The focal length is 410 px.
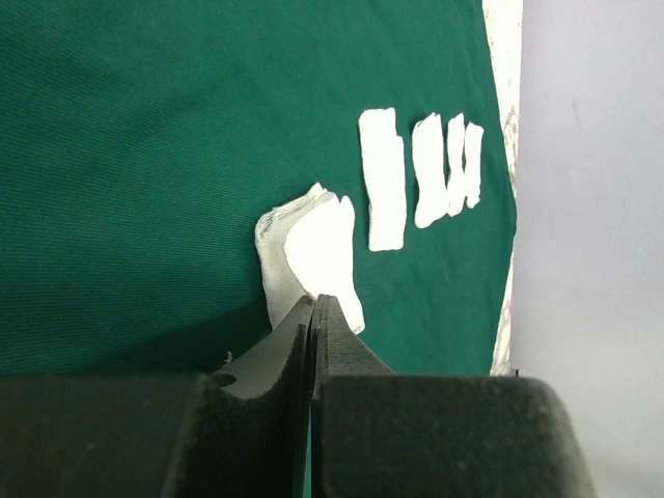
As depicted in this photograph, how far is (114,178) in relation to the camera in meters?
0.093

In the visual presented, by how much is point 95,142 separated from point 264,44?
0.068 m

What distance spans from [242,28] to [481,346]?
1.477ft

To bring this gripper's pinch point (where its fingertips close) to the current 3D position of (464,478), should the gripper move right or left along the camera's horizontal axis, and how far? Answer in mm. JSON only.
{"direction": "right", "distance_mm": 16}

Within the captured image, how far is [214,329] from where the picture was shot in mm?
125

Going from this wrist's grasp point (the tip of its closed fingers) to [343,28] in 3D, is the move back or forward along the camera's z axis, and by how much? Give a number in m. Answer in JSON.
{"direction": "forward", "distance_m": 0.024}

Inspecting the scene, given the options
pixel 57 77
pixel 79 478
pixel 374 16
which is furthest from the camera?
pixel 374 16

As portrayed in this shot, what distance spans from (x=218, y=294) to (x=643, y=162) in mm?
684

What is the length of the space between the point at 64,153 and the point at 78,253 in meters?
0.021

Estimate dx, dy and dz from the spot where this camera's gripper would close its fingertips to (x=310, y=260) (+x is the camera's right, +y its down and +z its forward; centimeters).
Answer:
(-0.2, -1.6, 0.1)

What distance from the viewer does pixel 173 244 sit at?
0.358 feet

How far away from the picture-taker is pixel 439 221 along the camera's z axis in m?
0.305

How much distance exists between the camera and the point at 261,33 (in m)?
0.130

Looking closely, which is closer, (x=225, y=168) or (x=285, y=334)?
(x=285, y=334)

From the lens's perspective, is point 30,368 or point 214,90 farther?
point 214,90

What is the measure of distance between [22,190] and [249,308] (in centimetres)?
7.5

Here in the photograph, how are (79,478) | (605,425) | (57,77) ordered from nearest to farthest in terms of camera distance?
(79,478) → (57,77) → (605,425)

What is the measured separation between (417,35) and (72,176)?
0.220 meters

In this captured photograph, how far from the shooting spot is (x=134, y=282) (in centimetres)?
10.1

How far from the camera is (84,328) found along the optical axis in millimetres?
91

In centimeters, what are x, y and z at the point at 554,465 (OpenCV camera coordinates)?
(1.6, 1.5, 2.9)

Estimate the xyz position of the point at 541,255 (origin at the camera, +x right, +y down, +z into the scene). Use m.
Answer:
(0.358, 0.002, 0.705)

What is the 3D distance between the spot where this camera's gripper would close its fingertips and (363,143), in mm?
88

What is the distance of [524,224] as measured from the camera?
27.63 inches

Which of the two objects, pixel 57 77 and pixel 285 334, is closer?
pixel 57 77

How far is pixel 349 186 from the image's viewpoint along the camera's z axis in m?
0.188

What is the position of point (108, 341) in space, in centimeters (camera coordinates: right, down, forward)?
(-5.4, 2.1, 9.7)
